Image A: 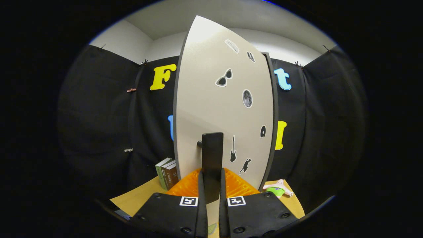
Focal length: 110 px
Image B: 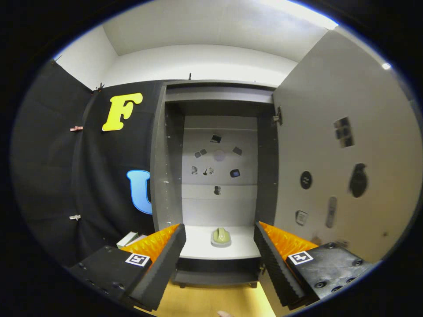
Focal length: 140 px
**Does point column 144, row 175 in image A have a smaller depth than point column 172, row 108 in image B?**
nope

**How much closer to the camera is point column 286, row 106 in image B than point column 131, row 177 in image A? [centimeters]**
42.3

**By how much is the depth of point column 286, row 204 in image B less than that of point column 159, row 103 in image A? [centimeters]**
55.8

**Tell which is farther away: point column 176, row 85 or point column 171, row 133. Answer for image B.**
point column 171, row 133

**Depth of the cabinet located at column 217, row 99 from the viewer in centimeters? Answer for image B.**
40.0

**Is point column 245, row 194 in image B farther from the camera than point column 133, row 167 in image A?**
nope

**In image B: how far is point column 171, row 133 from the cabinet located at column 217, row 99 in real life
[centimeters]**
21.3

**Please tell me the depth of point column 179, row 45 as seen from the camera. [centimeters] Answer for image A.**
83.9

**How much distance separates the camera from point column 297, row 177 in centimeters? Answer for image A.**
73.1

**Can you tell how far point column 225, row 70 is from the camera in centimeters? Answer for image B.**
86.6

